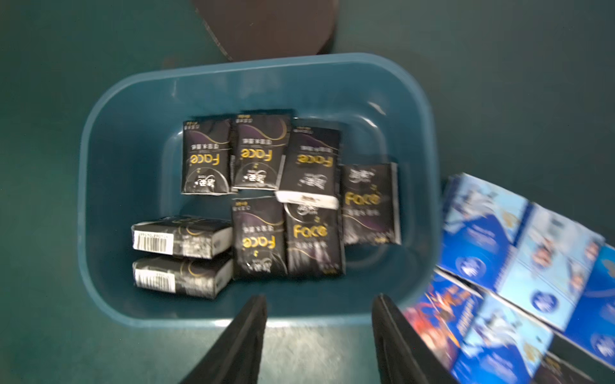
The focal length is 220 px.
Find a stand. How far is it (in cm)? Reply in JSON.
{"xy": [266, 26], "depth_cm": 21.0}
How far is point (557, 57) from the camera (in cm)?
20.7
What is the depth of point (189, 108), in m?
0.196
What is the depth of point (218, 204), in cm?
21.4
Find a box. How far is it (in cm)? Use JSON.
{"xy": [133, 133], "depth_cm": 18.5}
